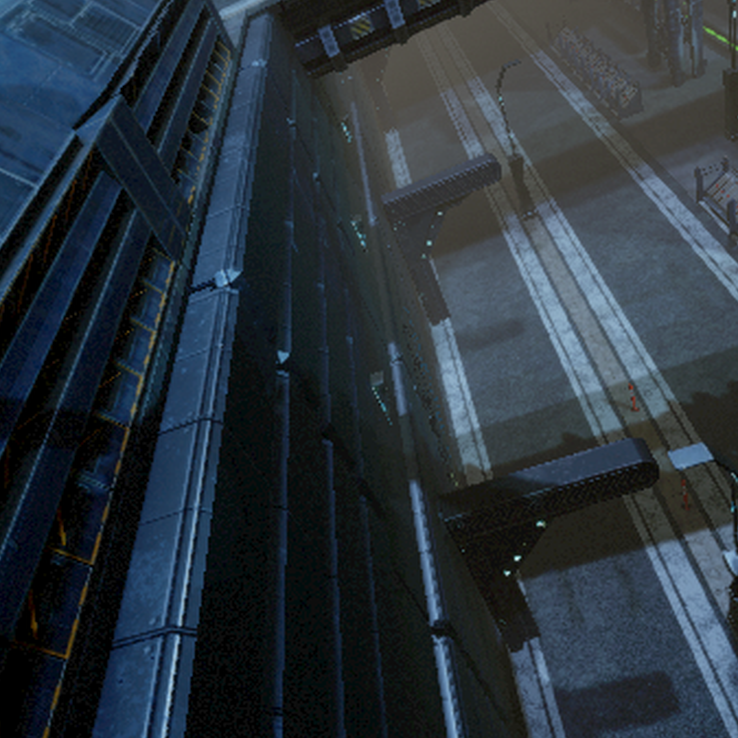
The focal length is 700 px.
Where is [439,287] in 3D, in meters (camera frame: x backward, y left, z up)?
(-23.59, -2.31, 2.66)

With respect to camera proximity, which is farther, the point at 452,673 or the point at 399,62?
the point at 399,62

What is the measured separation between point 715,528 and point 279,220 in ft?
41.0

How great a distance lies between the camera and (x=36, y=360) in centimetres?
362

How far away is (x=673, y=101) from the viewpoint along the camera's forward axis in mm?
29321

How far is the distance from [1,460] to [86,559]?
25.4 inches

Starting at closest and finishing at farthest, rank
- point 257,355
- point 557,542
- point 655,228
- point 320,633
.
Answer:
point 320,633, point 257,355, point 557,542, point 655,228

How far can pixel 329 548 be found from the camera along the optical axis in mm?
5820

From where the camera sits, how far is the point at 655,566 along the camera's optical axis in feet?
49.8

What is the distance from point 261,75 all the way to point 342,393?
4994 mm

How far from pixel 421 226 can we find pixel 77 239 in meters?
18.1

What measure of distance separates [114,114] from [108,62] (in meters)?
0.96

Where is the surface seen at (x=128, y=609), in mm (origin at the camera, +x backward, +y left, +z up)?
(-3480, 1225, -1227)

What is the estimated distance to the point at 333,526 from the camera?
6025mm

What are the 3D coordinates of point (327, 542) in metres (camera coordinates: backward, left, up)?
(-5.86, 0.36, -1.47)

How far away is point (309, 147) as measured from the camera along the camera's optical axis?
38.4 ft

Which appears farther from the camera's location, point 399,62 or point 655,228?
point 399,62

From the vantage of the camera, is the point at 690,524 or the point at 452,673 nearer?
the point at 452,673

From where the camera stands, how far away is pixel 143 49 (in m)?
6.89

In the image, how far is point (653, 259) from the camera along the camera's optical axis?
74.2 feet

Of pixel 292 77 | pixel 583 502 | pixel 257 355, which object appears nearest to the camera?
pixel 257 355

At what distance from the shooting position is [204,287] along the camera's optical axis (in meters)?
5.89

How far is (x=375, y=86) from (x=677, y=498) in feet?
91.8
